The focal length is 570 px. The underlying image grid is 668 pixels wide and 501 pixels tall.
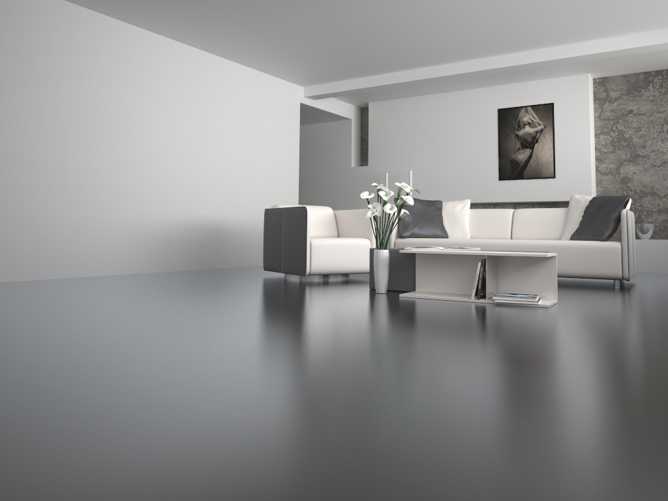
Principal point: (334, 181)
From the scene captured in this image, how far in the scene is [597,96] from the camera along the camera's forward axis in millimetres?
7559

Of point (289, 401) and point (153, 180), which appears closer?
point (289, 401)

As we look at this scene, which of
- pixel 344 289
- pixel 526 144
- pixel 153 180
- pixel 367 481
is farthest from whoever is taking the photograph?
pixel 526 144

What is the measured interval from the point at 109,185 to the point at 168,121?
3.32 feet

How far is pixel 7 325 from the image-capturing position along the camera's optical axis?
102 inches

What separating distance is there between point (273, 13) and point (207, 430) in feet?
15.5

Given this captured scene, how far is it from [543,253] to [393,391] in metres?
2.34

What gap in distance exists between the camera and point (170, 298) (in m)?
3.67

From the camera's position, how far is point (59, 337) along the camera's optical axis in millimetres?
2301

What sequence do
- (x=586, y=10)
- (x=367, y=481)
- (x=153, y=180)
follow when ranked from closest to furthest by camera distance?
(x=367, y=481)
(x=586, y=10)
(x=153, y=180)

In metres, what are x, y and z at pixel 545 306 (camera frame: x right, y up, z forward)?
(1.26, -0.74, 3.42)

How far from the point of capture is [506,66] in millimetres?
6624

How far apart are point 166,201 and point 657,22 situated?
5248mm

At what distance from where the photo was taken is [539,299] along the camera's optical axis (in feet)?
11.7

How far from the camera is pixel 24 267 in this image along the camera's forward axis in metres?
4.81

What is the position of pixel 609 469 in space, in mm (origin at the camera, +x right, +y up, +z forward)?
(511, -534, 1065)

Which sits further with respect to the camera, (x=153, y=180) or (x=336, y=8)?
(x=153, y=180)

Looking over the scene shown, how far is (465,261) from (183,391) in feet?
9.08

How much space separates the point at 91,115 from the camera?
212 inches

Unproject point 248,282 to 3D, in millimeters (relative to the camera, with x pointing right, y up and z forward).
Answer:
(-725, -856, 4856)

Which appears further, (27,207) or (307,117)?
(307,117)

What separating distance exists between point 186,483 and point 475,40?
19.2 feet

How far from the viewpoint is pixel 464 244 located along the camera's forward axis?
5.57m
